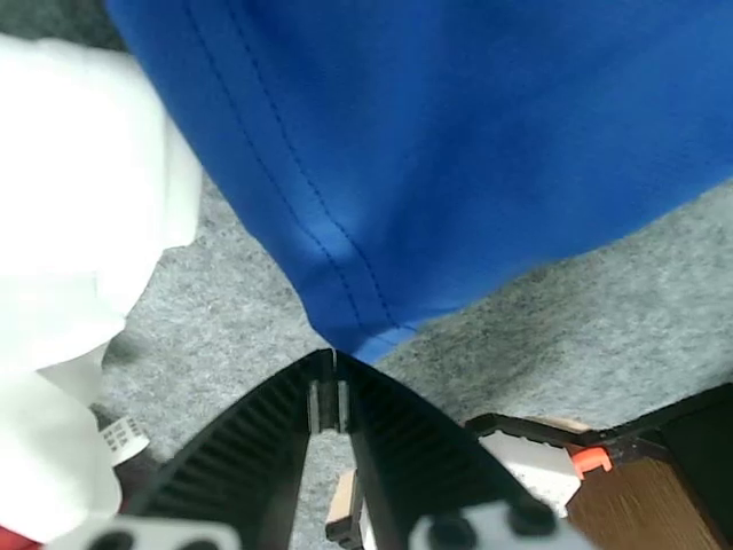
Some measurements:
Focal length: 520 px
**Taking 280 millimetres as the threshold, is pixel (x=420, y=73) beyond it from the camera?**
No.

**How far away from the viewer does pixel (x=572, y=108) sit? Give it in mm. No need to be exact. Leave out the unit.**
116

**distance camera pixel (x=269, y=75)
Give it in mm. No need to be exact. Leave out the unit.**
99

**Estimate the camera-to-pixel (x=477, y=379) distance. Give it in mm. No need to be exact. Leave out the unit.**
198

